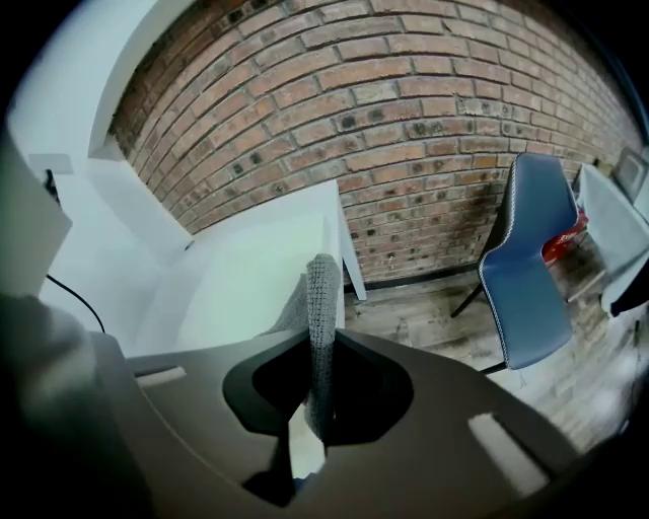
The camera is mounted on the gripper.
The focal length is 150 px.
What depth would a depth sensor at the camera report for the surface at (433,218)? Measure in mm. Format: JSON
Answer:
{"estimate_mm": 541}
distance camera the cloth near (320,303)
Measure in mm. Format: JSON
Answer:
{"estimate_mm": 73}
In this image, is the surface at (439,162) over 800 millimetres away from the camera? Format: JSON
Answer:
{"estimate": false}
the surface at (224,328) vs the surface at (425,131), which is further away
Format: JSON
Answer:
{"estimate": "surface at (425,131)"}
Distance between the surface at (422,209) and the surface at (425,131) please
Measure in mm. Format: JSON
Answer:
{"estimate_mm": 281}
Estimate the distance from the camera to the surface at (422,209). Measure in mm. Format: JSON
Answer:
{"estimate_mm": 515}
